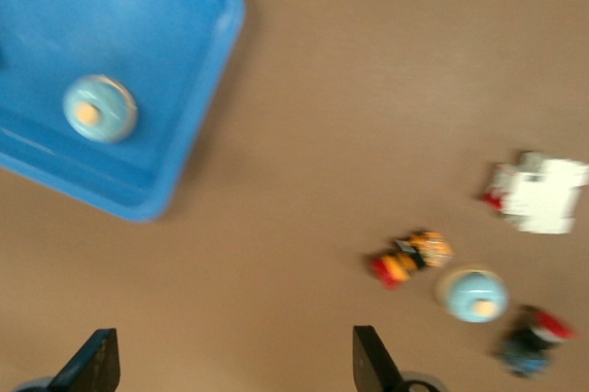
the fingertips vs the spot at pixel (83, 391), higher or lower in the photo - higher
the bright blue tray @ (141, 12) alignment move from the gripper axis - 10 centimetres to the left / 20 centimetres up
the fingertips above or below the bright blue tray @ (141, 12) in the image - below
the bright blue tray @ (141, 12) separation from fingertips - 34 centimetres
